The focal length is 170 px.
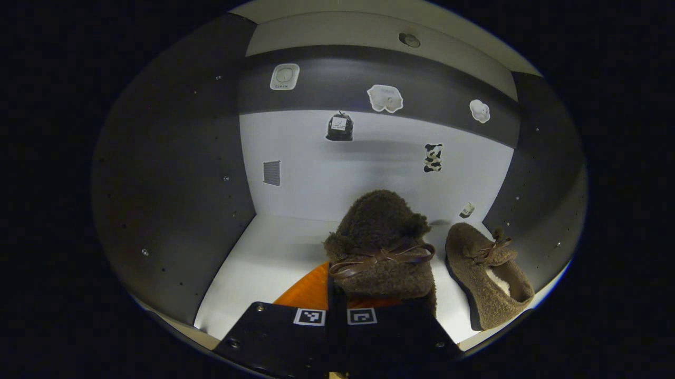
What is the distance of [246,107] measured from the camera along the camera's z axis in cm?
18.3

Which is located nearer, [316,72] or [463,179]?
[316,72]

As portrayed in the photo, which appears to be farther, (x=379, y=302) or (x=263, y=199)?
(x=263, y=199)

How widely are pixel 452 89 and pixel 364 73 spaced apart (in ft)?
0.414

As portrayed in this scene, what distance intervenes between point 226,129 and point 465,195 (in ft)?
1.297

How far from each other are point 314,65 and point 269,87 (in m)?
0.068

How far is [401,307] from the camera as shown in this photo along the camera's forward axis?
6.2 centimetres

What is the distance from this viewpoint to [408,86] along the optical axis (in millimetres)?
162

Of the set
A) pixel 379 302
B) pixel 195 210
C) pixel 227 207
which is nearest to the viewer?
pixel 379 302

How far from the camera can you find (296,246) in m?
0.228

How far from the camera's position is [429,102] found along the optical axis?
0.170 metres

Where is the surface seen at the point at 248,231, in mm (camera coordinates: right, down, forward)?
(-147, 74, 240)

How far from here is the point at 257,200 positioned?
0.876ft

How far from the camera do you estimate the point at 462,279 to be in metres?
0.151

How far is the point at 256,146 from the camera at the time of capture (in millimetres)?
216

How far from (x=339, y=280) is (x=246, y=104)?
25.8 centimetres

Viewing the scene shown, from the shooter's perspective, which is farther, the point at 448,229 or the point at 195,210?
the point at 448,229

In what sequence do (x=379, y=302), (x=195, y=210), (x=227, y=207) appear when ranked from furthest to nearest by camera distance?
(x=227, y=207), (x=195, y=210), (x=379, y=302)

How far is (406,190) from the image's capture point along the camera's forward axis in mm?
247

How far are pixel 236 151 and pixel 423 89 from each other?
27.5 centimetres

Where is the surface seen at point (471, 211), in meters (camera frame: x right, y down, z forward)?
(0.268, 0.046, 0.262)

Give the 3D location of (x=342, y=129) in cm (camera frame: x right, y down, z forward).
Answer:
(0.5, -9.0, 20.3)

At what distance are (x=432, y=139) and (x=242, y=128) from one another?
0.882ft
